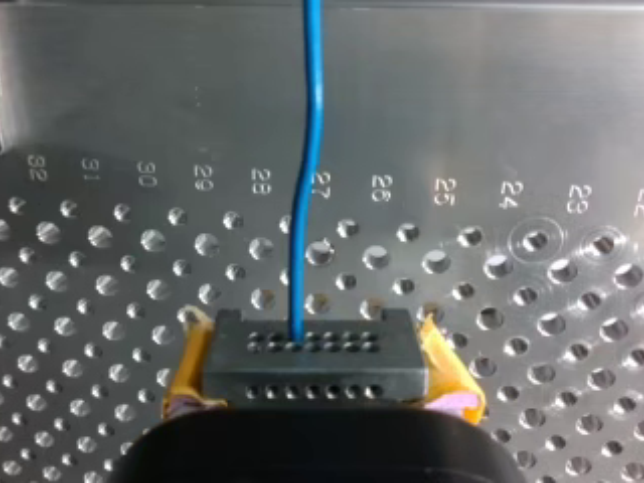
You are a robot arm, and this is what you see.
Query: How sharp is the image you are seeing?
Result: Slightly soft and low-resolution
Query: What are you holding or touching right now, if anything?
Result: A grey connector block with holes
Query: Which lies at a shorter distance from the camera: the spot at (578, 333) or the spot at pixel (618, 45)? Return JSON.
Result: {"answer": "spot at pixel (618, 45)"}
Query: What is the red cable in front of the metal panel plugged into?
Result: The cable is blue, not red, and its end goes into a grey connector block with rows of holes.
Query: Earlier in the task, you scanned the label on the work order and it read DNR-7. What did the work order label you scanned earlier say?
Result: DNR-7
